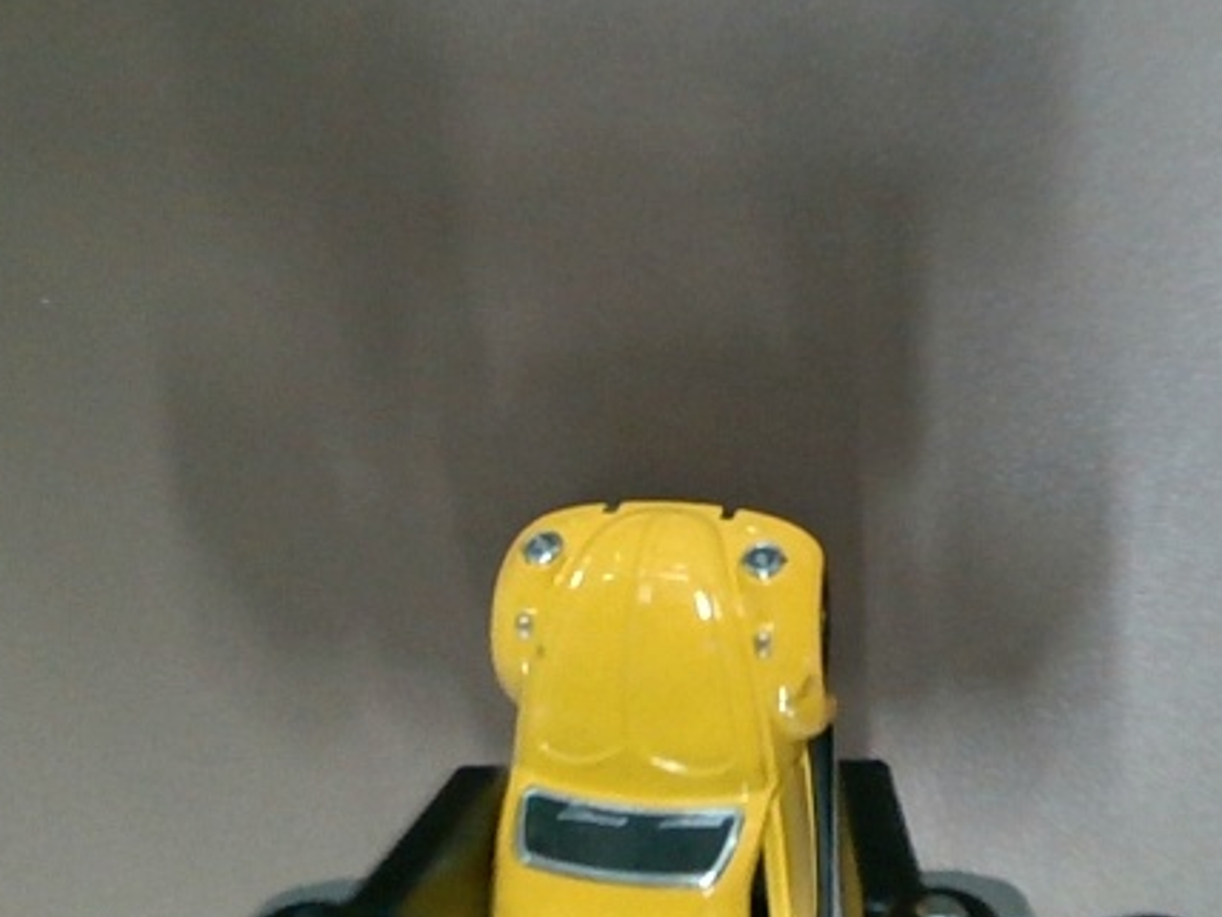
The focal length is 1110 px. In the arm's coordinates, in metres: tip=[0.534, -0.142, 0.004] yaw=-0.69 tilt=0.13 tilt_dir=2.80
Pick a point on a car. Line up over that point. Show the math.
Car: at (663, 804)
Spot straight below the gripper: (668, 809)
Offset right in the image ≈ 0.006 m
Offset up in the image ≈ 0.019 m
Image right, in the arm's axes = (cos(yaw), sin(yaw)) = (cos(-0.69), sin(-0.69)) = (0.771, -0.637)
Image up, in the arm's axes = (-sin(yaw), cos(yaw)) = (0.637, 0.771)
Move = offset right × image right + offset up × image up = 0.006 × (0.771, -0.637) + 0.019 × (0.637, 0.771) = (0.017, 0.011) m
Goal = tip + move = (0.534, -0.142) + (0.017, 0.011) = (0.551, -0.131) m
Distance to move = √(0.017² + 0.011²) = 0.02025 m
Lined up already (within 0.02 m)? 0.02025 ≥ 0.02, so no
